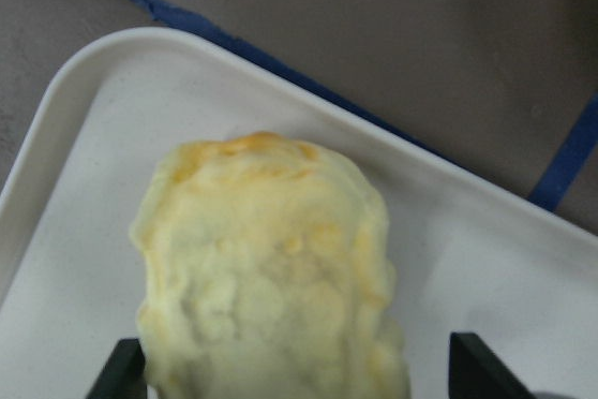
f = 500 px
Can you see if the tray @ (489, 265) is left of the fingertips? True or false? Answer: False
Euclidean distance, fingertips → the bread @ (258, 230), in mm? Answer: 59
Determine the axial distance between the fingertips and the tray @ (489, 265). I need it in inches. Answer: 0.2
